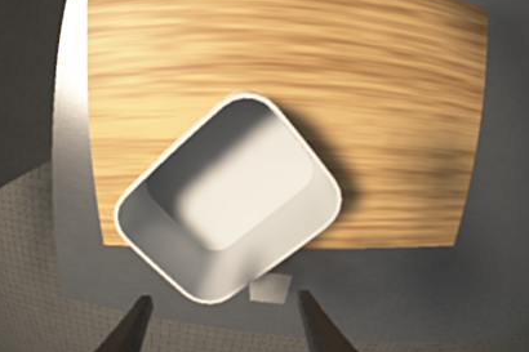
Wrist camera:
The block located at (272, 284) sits 6.2 inches from the gripper's fingertips.
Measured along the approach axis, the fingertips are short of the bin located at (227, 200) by 6.3 inches.
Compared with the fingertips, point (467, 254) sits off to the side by 11.5 inches to the right.
